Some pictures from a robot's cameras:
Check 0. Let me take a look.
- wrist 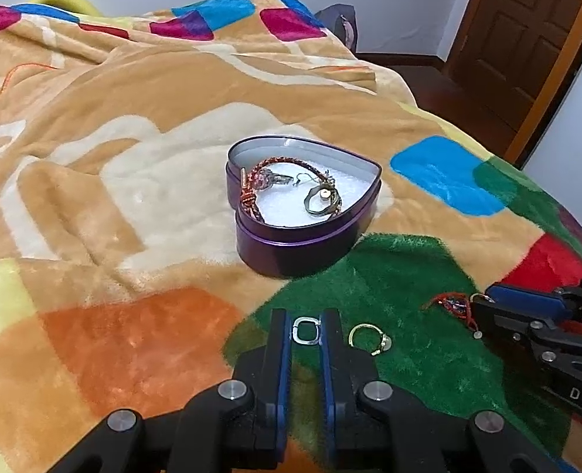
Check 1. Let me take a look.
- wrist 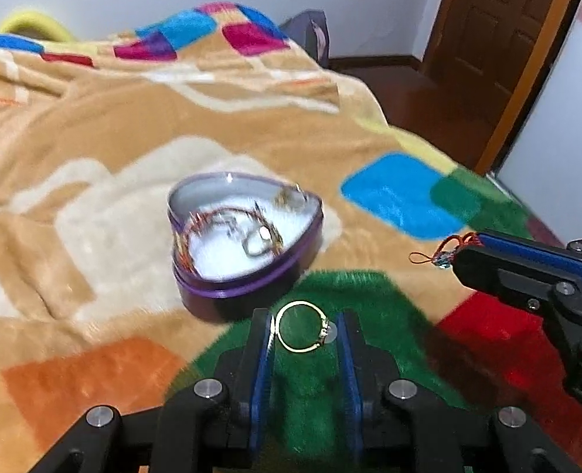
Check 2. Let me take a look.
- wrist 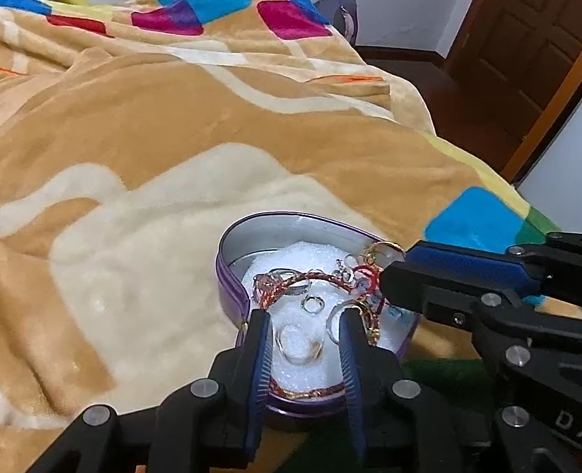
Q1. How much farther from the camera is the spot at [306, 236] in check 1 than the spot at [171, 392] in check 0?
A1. 85 millimetres

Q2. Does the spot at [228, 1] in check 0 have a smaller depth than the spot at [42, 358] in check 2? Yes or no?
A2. no

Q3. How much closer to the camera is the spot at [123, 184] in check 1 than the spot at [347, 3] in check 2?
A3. 894 millimetres

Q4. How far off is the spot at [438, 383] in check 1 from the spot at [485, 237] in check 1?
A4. 93 millimetres

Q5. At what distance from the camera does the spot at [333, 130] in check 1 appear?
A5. 345 millimetres

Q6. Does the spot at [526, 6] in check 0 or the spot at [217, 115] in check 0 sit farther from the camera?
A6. the spot at [526, 6] in check 0

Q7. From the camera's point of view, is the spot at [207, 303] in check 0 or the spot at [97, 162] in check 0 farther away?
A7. the spot at [97, 162] in check 0

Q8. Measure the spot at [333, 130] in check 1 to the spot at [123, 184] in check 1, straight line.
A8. 203 millimetres

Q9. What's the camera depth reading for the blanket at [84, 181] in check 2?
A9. 191 millimetres

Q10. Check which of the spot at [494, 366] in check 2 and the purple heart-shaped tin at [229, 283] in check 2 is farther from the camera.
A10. the purple heart-shaped tin at [229, 283] in check 2

